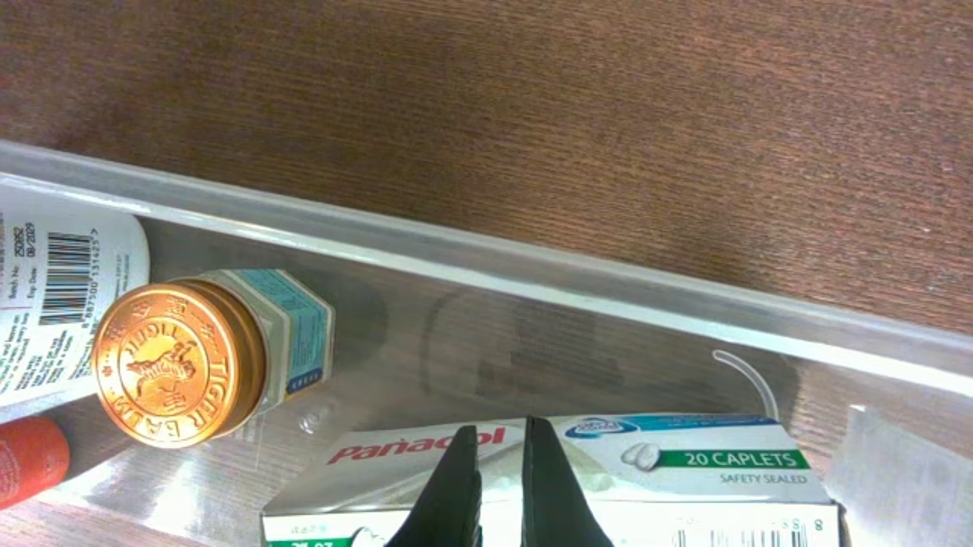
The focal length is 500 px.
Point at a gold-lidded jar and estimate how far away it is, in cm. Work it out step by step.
Position in the image: (180, 351)
Edges: (97, 379), (263, 346)
Span in the image = √((263 − 97)² + (379 − 346)²) = 169 px
True span ≈ 3.9 cm
Depth = focal length × true span ÷ span in the image = 500 × 3.9 ÷ 169 = 11.5 cm
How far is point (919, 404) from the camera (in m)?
0.14
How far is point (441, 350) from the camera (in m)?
0.16
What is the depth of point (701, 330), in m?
0.15
